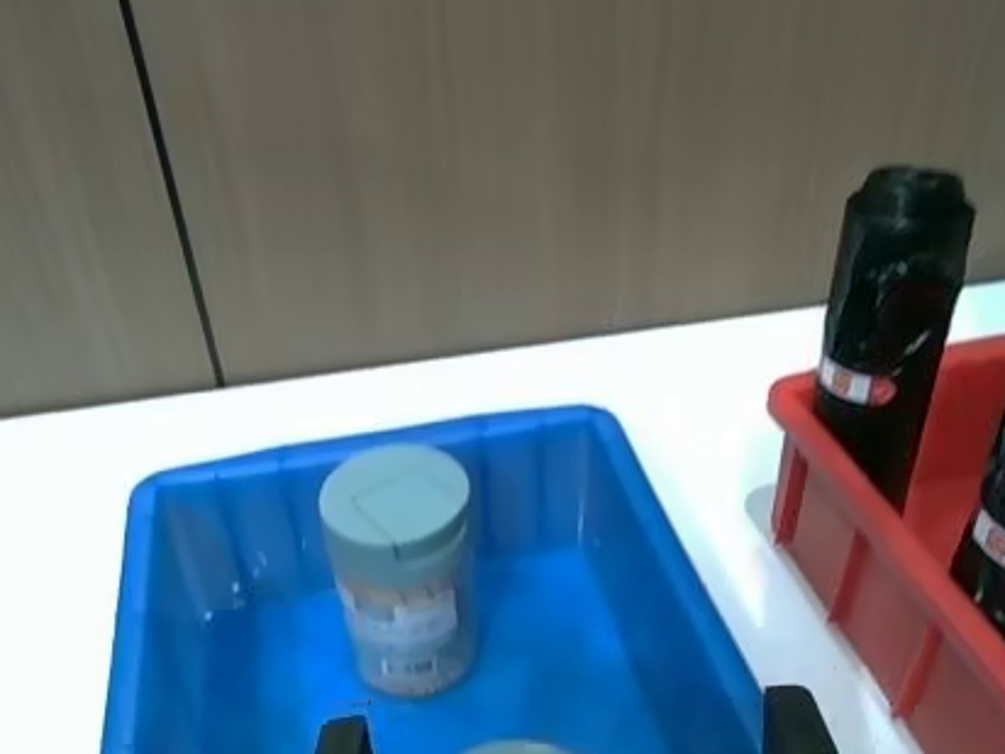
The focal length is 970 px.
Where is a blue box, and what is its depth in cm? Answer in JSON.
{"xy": [608, 662], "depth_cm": 34.8}
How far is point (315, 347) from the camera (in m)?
0.502
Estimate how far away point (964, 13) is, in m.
0.484
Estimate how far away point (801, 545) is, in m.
0.388
